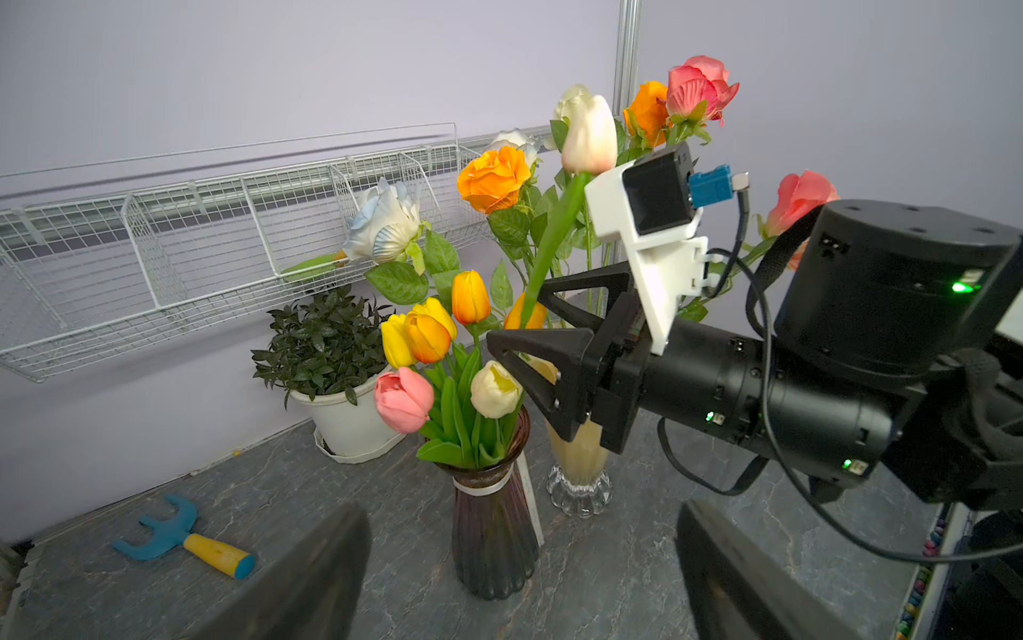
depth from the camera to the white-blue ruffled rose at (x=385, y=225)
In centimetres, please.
31.4
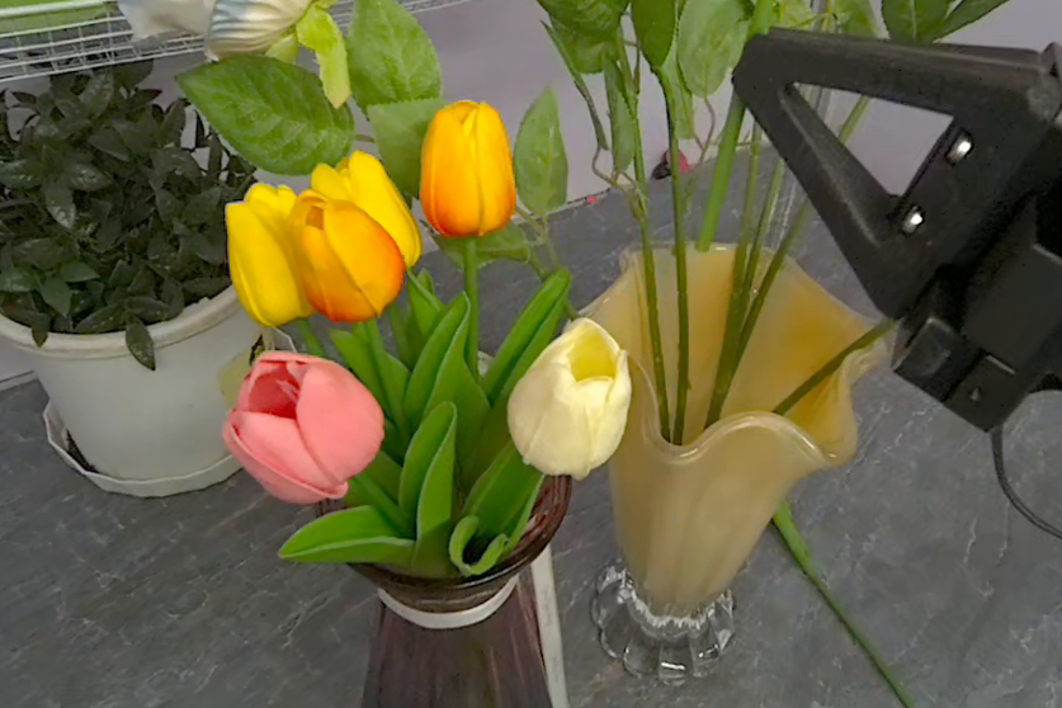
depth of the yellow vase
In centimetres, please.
38.3
